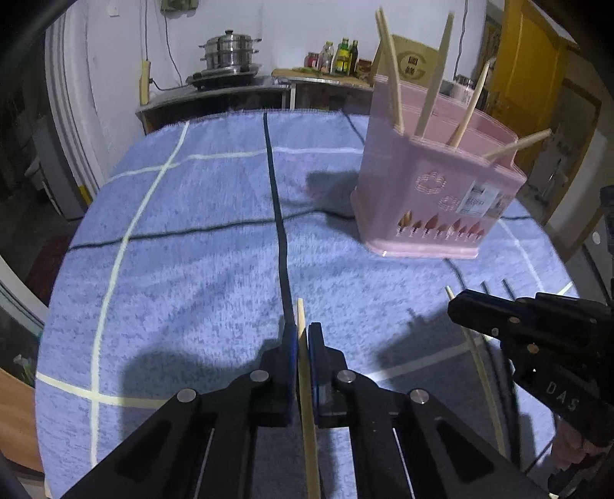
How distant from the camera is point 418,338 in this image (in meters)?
0.157

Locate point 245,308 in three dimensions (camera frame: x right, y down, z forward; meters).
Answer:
(-0.041, 0.028, 0.160)

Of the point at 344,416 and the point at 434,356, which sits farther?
the point at 434,356

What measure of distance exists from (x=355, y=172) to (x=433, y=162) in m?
0.164

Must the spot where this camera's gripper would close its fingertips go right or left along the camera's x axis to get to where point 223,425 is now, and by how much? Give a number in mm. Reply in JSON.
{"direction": "left", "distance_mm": 23}

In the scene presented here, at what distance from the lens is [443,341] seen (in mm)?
156

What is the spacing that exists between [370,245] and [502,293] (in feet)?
0.530

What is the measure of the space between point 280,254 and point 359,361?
0.101 metres

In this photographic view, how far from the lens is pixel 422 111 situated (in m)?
0.108

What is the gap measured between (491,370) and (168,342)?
25.5cm

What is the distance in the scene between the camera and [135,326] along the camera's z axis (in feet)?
0.469

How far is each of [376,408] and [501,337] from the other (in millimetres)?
90

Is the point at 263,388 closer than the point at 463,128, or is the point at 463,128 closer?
the point at 263,388

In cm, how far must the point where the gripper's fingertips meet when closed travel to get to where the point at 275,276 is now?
5.9

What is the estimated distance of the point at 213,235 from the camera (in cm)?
20.0

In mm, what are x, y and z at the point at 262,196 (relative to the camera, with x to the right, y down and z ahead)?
(-44, -76, 238)

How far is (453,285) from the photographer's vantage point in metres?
0.187

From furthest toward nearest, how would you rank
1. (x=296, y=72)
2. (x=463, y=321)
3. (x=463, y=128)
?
1. (x=296, y=72)
2. (x=463, y=128)
3. (x=463, y=321)

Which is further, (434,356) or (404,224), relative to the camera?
(404,224)

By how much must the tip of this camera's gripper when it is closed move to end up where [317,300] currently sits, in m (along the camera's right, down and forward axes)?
(0.009, -0.012, 0.038)

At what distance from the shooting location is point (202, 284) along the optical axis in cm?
16.8

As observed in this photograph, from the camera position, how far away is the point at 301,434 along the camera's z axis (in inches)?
4.52

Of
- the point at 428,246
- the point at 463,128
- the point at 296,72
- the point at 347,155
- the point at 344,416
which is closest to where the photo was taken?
the point at 344,416

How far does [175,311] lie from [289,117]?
0.402 m

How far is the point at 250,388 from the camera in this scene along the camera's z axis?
0.240 feet

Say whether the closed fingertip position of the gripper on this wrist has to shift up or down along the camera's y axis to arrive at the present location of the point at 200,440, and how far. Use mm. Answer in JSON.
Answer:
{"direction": "down", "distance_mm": 19}

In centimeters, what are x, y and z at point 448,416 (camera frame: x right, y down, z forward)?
(4.4, 4.6, 5.2)
